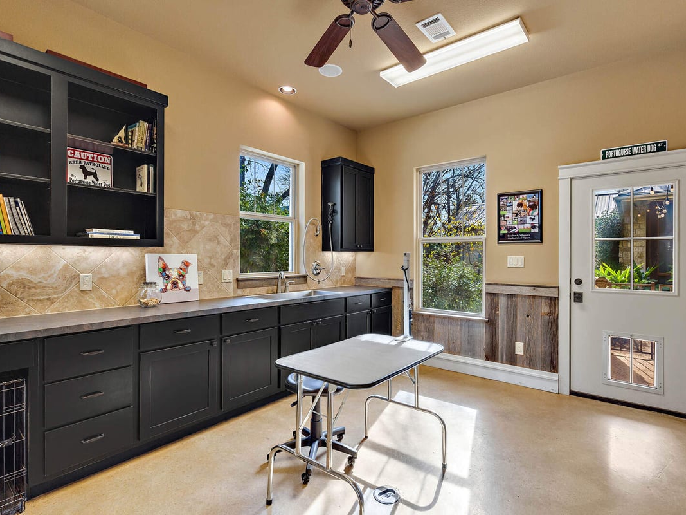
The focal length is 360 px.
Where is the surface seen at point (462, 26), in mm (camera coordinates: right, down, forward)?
(912, -1753, 2734)

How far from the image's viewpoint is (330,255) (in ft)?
15.2

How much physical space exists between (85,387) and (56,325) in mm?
399

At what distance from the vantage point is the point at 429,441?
256 centimetres

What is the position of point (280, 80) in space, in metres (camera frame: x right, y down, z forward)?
(-0.61, -1.75, 3.62)

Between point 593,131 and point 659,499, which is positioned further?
point 593,131

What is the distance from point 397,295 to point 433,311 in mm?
498

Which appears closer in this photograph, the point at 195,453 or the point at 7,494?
the point at 7,494

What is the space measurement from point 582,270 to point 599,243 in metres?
0.29

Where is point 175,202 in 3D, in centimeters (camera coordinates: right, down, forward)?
(-142, -47, 315)

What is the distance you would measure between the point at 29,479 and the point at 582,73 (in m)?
5.02

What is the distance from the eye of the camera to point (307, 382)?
7.44 feet

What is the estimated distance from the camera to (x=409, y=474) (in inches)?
85.4

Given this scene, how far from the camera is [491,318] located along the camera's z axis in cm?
388

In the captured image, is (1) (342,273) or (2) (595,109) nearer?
(2) (595,109)

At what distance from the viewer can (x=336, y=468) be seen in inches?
87.5

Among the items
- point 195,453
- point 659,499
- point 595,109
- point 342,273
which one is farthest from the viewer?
point 342,273

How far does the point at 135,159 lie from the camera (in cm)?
288

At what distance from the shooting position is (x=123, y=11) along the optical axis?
8.76 feet

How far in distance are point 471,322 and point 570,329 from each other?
3.18 ft

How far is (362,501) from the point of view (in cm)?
159

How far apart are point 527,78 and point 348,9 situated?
6.54 feet

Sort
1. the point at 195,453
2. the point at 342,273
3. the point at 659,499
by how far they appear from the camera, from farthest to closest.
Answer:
the point at 342,273, the point at 195,453, the point at 659,499
